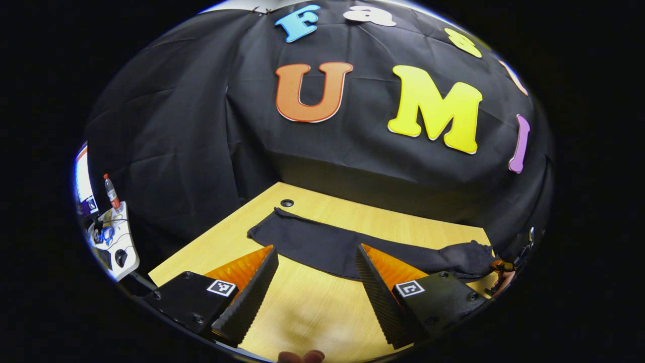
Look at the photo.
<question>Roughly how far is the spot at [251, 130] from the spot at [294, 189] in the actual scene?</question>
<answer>~0.379 metres</answer>
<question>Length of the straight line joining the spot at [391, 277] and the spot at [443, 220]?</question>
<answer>~0.682 metres</answer>
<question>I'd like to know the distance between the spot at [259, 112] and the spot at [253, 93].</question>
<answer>~0.118 metres</answer>
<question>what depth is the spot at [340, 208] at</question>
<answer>~0.638 metres</answer>
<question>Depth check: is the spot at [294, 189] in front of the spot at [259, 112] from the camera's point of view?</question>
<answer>no</answer>
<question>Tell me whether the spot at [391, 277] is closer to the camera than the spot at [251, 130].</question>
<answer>yes</answer>
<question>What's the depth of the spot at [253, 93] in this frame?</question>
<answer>~0.562 metres</answer>
